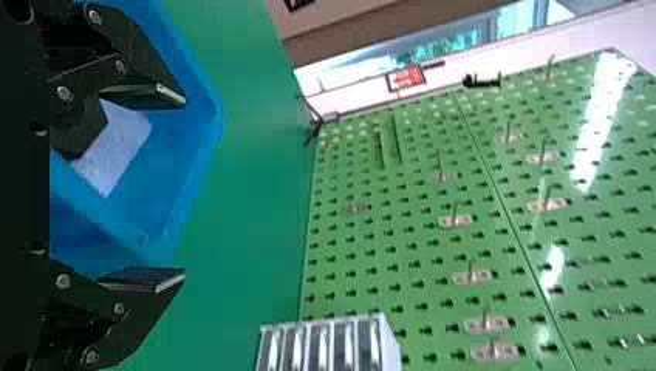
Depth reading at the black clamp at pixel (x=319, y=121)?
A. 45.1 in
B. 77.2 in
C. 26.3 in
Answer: A
